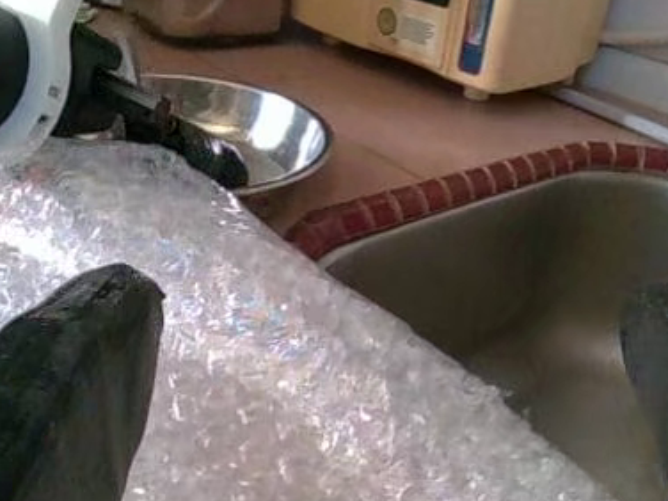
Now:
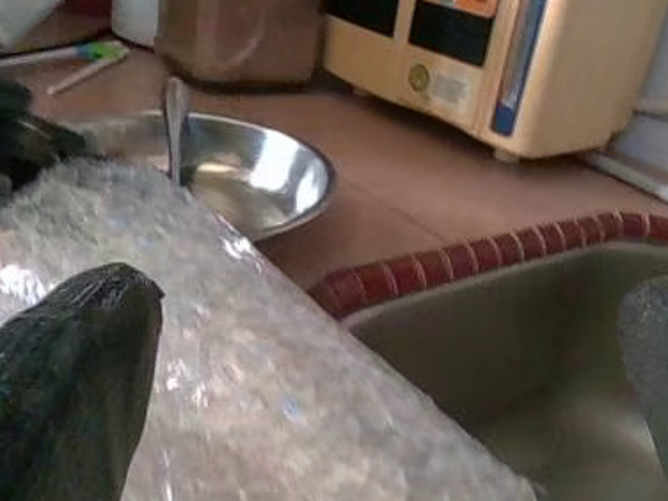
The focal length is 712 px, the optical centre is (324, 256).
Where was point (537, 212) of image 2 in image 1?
[507, 146]
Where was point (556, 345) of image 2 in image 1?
[532, 273]
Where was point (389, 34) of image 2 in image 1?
out of view
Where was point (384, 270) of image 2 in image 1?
[362, 207]
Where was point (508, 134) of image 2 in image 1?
[476, 72]
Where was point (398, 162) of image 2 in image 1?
[371, 106]
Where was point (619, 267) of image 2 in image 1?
[588, 195]
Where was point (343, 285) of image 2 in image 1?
[323, 222]
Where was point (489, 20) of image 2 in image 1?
out of view
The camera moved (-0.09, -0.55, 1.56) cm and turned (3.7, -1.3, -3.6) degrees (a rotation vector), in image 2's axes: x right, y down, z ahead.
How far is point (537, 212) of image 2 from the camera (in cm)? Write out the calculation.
Same point in image 1: (507, 146)
Lens distortion: small
Without the rotation = (507, 146) rotated by (-3.7, 1.3, 3.6) degrees = (528, 204)
Parallax in x = 528 - 537 = -9 px, too small to triangulate
Estimated depth ≈ 43.4 cm
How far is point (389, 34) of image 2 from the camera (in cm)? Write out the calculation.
Same point in image 1: out of view, so can't triangulate
Estimated depth ≈ 51.5 cm
